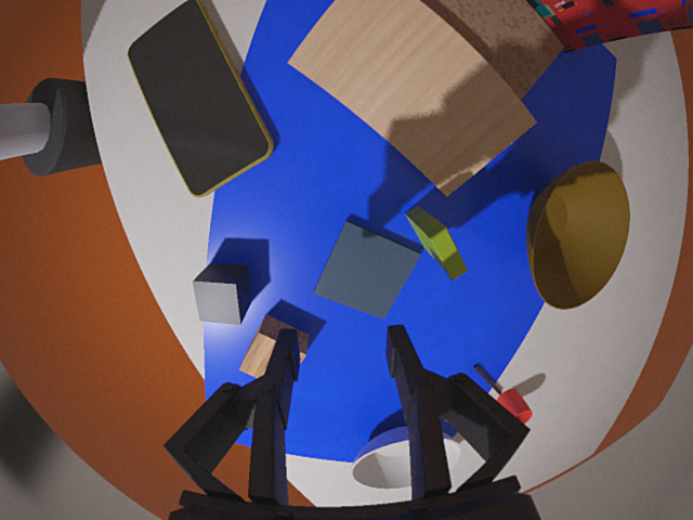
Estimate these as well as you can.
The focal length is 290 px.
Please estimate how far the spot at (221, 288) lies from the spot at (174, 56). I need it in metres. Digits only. 0.16
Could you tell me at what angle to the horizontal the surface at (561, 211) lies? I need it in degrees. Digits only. 1
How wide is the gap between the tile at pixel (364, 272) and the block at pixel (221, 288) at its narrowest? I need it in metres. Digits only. 0.05
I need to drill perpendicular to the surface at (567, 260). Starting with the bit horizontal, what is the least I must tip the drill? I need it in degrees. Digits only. 35
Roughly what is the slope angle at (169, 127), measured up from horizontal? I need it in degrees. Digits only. 0
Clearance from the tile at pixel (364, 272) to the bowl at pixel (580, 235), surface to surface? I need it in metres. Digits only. 0.08
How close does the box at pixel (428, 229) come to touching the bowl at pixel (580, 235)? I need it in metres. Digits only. 0.05
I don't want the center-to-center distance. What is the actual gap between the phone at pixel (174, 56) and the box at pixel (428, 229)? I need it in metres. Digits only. 0.10
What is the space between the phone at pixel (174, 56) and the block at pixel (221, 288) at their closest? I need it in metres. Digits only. 0.05
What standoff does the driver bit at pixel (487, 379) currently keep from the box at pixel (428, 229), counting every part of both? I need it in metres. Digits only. 0.14
